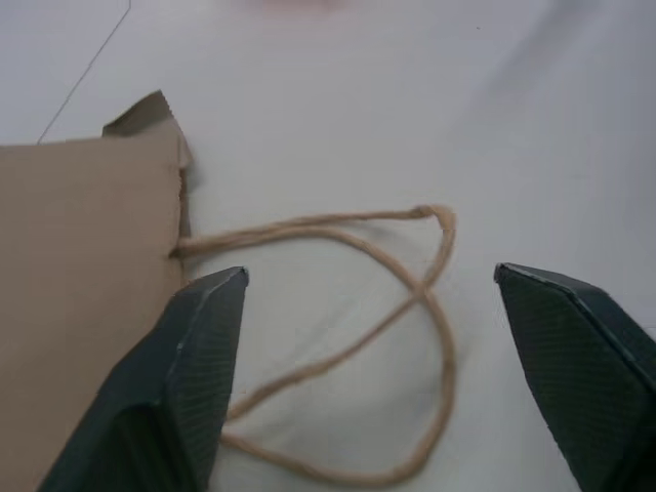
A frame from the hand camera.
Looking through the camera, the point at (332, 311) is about 5.6 in away.
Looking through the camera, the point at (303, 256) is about 6.1 in away.
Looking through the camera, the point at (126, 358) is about 2.5 in away.
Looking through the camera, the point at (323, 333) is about 5.4 in away.
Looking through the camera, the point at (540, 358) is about 3.2 in away.
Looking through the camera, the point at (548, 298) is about 3.1 in away.
